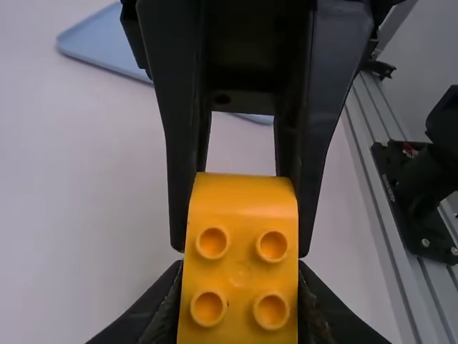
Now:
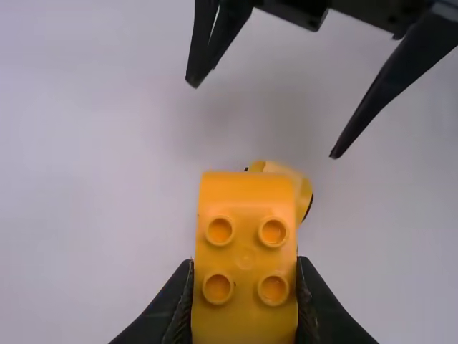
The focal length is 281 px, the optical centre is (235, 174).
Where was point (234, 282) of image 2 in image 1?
moved
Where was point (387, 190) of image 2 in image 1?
hidden
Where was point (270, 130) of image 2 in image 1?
hidden
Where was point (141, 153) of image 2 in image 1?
[52, 274]
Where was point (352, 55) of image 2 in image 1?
[266, 171]
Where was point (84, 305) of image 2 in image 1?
out of view
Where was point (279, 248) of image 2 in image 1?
moved
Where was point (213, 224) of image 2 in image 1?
moved
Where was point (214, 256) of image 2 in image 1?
moved
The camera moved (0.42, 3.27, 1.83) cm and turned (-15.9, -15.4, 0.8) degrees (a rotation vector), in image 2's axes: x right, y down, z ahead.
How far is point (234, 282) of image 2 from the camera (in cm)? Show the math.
Same point in image 1: it moved, so can't triangulate
Depth by eye ≈ 8.2 cm
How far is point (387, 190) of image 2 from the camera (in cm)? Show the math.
Same point in image 1: hidden, so can't triangulate
Depth by eye ≈ 26.2 cm
